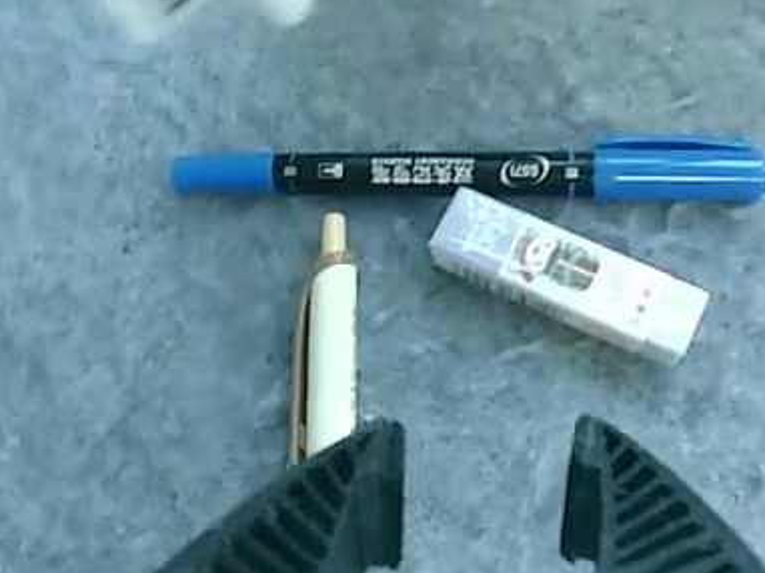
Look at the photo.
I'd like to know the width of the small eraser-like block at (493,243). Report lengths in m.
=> approximately 0.018 metres
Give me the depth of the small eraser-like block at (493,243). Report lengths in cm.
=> approximately 20.1 centimetres
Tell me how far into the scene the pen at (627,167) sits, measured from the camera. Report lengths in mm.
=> approximately 210 millimetres
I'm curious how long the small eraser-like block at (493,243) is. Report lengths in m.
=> approximately 0.060 metres
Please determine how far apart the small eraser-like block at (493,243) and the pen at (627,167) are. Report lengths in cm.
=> approximately 3.8 centimetres
